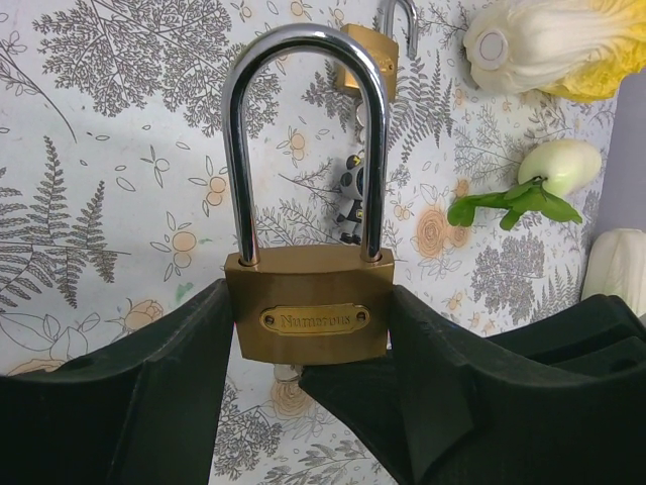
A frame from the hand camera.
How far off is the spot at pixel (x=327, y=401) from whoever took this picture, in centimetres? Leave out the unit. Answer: 16.2
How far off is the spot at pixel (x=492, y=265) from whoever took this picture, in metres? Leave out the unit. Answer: 0.405
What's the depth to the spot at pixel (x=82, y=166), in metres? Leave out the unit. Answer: 0.182
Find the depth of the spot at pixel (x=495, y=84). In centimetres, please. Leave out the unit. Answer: 32.5
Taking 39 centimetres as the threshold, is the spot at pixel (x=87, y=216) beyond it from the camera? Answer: nope
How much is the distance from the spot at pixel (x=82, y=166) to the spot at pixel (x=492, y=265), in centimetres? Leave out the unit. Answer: 37.0
